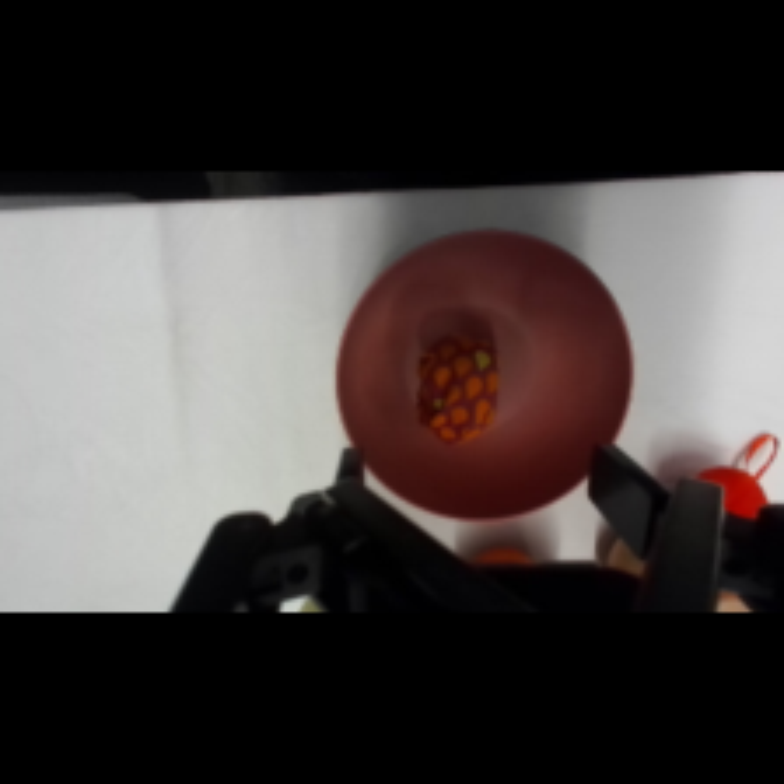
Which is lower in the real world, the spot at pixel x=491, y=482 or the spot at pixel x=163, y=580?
spot at pixel x=163, y=580
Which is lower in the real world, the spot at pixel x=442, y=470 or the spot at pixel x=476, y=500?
spot at pixel x=442, y=470
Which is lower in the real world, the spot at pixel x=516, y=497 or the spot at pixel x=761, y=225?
spot at pixel x=761, y=225
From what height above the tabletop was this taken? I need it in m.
0.310
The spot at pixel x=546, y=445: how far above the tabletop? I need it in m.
0.024
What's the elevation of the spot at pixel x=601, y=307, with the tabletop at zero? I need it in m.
0.051
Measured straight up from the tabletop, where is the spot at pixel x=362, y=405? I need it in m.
0.038
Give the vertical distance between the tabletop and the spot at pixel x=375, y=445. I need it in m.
0.046
